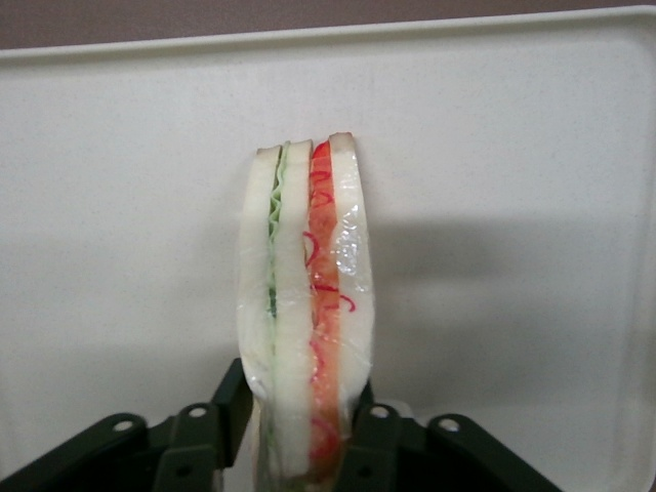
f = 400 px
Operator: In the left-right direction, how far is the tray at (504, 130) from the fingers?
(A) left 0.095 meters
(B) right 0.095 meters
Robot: (B) right 0.095 meters
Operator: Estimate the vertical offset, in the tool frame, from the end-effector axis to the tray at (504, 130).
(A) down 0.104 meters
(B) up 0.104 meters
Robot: (B) up 0.104 meters
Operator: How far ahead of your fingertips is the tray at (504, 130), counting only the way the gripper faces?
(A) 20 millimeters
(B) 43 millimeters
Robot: (B) 43 millimeters
